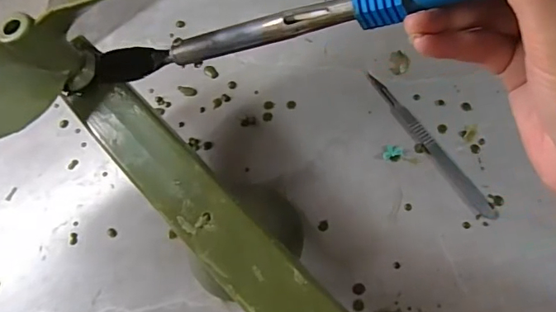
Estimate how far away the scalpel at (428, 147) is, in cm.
35.8
